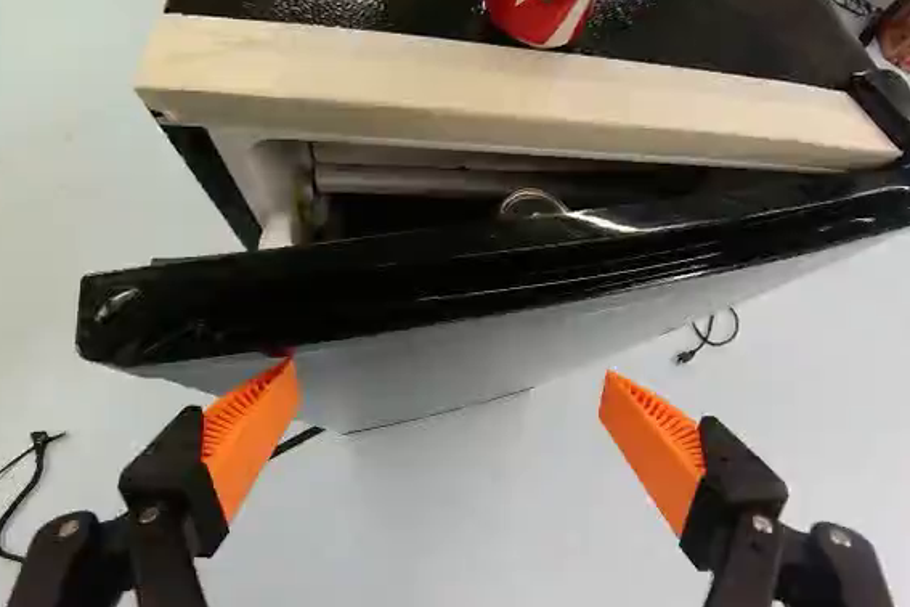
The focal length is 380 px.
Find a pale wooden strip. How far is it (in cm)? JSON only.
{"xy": [501, 87], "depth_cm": 20.7}
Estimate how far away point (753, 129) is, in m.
0.222
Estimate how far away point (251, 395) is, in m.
0.150
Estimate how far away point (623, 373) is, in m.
1.044
